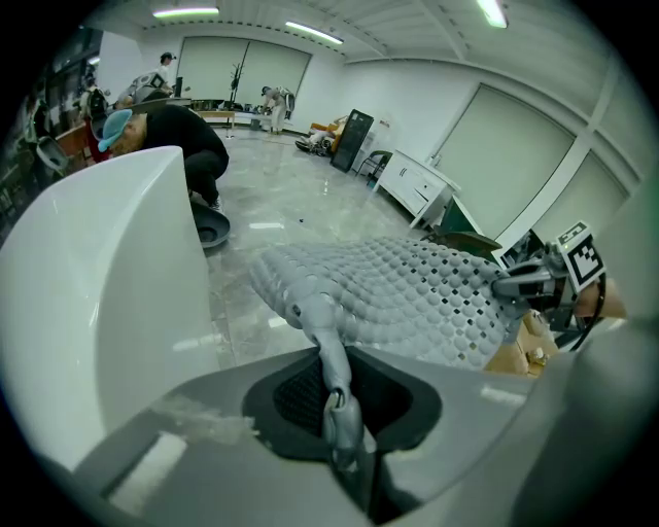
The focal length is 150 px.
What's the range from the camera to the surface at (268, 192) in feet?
4.2 ft
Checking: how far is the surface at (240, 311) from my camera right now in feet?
2.1 ft
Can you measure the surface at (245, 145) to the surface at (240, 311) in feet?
9.3 ft
